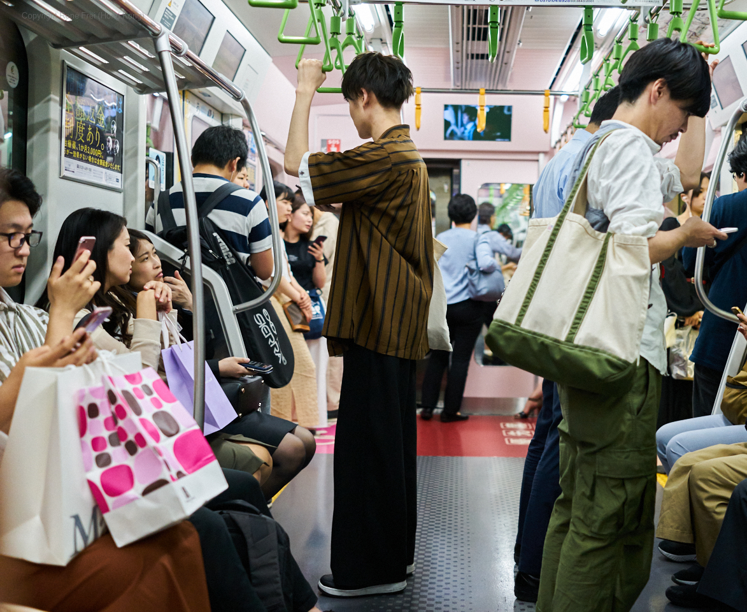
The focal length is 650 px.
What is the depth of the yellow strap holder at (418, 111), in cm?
440.6
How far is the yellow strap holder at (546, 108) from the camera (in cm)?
421.5
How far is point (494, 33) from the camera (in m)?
2.773
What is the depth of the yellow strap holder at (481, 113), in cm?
428.1
